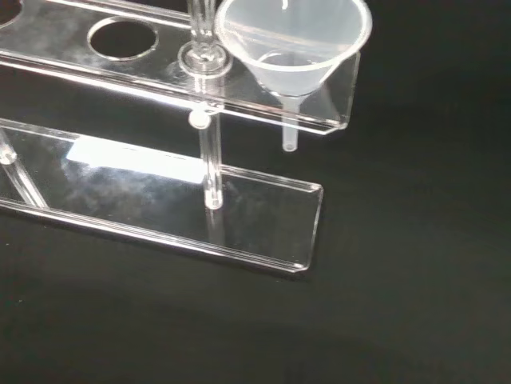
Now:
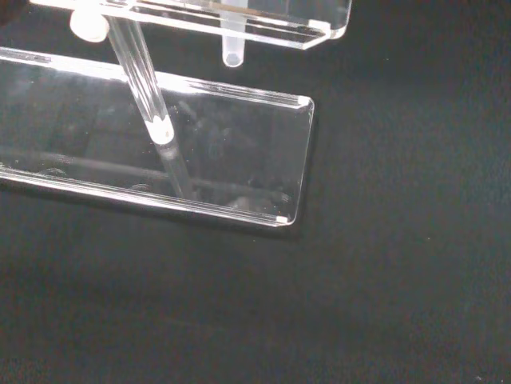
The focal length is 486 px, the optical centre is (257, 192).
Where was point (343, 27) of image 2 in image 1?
[346, 123]
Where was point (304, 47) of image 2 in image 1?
[324, 133]
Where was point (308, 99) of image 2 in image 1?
[319, 186]
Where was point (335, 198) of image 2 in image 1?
[337, 254]
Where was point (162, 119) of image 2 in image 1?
[217, 190]
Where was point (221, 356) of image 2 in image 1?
[250, 361]
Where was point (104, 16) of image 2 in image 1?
[208, 114]
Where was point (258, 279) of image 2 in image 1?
[279, 308]
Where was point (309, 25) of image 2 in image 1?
[326, 121]
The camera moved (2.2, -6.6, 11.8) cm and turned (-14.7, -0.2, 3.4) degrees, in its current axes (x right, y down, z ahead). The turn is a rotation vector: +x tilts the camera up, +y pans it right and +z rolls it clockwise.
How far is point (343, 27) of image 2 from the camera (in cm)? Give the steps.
In image 1: (346, 123)
Lens distortion: small
Without the rotation = (346, 123) rotated by (14.7, 0.2, -3.4) degrees = (346, -18)
Shift in y = -18 − 27 = -45 px
Pixels from centre = -18 − 192 = -210 px
Depth = (focal length × move down − pixels from centre × move ahead) / shift = (486 × (-6.6) − (-210) × 11.8) / (-45) = (-3207.6 − (-2478)) / (-45) = -729.6 / (-45) = 16.2 cm
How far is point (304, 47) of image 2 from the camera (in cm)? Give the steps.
In image 1: (324, 133)
Lens distortion: small
Without the rotation = (324, 133) rotated by (14.7, 0.2, -3.4) degrees = (323, -5)
Shift in y = -5 − 47 = -52 px
Pixels from centre = -5 − 192 = -197 px
Depth = (focal length × move down − pixels from centre × move ahead) / shift = (486 × (-6.6) − (-197) × 11.8) / (-52) = (-3207.6 − (-2324.6)) / (-52) = -883 / (-52) = 17.0 cm
